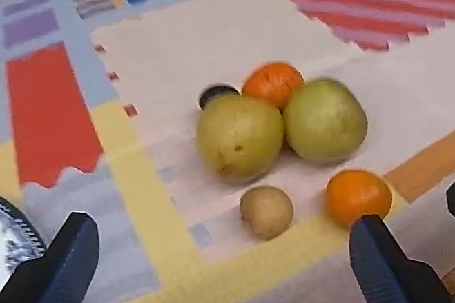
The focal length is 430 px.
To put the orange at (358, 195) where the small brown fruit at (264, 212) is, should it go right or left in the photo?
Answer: left
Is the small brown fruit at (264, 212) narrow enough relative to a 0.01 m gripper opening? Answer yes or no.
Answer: no
